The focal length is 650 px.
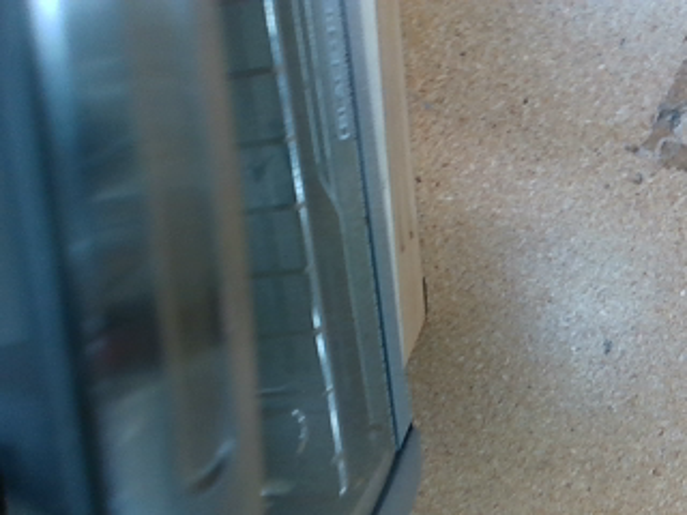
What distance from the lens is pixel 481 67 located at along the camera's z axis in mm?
287

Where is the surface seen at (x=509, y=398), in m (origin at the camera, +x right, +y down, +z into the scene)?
(0.075, 0.069, 0.318)

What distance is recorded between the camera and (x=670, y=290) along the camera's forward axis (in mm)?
290

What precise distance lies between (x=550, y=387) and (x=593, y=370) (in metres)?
0.021

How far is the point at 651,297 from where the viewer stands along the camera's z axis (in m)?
0.293

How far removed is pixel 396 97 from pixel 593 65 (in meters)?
0.085

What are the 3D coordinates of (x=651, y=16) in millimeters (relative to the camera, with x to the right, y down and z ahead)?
(121, -98, 268)

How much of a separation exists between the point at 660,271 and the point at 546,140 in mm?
76

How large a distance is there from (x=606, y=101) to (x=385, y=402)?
158mm

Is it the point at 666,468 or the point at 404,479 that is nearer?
the point at 404,479

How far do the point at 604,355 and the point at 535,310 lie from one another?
0.121 feet

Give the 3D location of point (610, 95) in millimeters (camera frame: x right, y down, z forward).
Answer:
(108, -68, 278)

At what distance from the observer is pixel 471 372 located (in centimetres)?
32.0

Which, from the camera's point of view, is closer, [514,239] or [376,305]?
[376,305]

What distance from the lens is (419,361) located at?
1.063ft

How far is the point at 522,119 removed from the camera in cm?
28.8

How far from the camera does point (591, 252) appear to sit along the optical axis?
11.58 inches

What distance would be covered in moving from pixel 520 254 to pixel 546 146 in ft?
0.162

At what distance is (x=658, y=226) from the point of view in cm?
28.6

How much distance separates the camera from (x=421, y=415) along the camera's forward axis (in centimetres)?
33.1

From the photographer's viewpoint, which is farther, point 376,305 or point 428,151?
point 428,151
